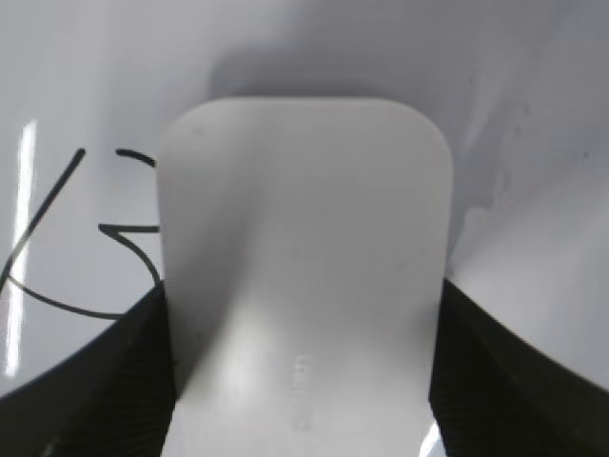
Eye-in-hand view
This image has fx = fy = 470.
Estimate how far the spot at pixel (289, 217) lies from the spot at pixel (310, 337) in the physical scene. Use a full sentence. Taking depth into account, the spot at pixel (310, 337) and the spot at pixel (289, 217) are 3 centimeters apart.
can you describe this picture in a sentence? a close-up of a pale grey block with rounded corners held between two dark gripper fingers, over a shiny whitish surface with black marker lines on it.
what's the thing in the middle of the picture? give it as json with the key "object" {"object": "pale grey block with rounded corners, maybe an eraser"}
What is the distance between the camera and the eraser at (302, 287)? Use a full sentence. The image puts the eraser at (302, 287) at a depth of 11 centimeters.
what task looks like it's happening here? probably wiping marker off a whiteboard
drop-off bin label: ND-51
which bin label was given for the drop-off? the drop-off bin label is ND-51.
